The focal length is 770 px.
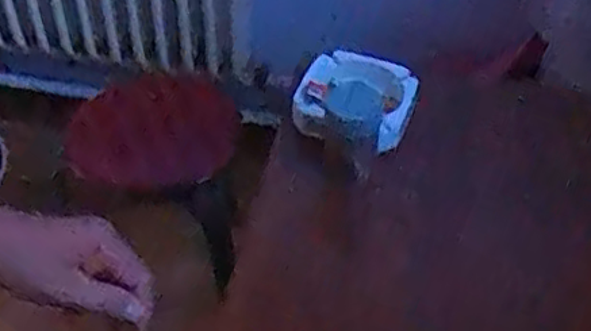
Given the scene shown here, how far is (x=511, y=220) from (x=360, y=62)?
0.730ft

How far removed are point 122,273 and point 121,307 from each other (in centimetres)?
2.4

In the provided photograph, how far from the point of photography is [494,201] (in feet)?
2.543

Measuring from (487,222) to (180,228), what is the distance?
563 millimetres

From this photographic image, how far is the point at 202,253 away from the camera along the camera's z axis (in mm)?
1207

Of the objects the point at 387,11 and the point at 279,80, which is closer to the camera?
the point at 387,11

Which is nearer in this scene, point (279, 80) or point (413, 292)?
point (413, 292)

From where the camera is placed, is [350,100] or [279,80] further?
[279,80]

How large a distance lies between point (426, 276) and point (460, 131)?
0.184m

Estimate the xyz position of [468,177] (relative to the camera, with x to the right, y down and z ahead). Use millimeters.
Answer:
(180, 12, 796)

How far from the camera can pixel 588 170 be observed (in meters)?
0.677

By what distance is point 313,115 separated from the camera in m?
0.726

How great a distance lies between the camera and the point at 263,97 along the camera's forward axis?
4.717ft

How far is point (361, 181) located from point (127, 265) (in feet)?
0.920

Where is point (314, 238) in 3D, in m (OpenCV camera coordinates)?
(0.021, 0.080, 0.845)

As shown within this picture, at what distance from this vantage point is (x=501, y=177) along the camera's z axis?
0.755m

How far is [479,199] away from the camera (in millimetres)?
789

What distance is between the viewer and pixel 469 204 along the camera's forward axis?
80.6 centimetres

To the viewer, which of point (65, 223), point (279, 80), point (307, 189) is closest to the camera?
point (65, 223)

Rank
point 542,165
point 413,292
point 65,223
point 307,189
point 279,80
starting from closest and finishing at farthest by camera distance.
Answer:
1. point 65,223
2. point 542,165
3. point 307,189
4. point 413,292
5. point 279,80

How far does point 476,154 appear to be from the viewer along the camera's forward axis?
77.4 cm

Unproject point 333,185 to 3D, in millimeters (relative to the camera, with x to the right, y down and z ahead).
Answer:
(37, 20, 763)
